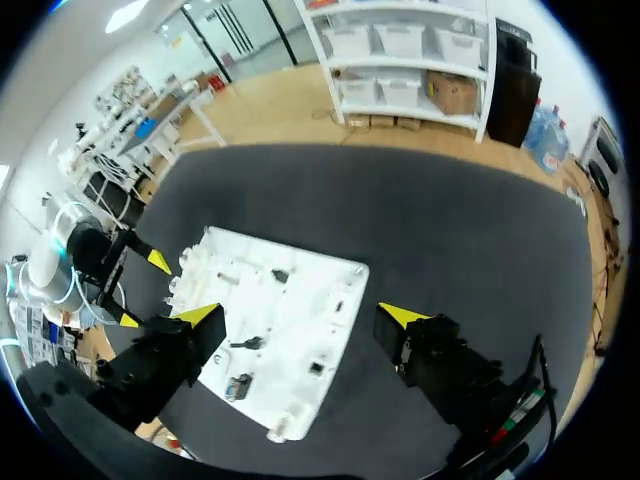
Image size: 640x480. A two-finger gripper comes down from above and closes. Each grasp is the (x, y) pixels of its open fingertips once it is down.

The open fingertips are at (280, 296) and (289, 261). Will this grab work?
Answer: Yes

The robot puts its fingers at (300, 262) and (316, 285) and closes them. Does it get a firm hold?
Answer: No

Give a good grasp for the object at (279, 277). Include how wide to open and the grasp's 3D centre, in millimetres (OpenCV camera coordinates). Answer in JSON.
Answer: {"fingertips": [[284, 291], [285, 267]], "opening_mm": 33, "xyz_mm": [-31, 58, 269]}

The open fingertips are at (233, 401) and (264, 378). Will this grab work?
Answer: Yes

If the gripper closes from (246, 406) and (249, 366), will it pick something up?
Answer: Yes

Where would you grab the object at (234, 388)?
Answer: [[226, 380], [265, 394]]

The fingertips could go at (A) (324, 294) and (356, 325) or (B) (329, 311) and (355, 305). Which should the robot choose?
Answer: A

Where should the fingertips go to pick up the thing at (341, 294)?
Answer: [[321, 299], [364, 314]]

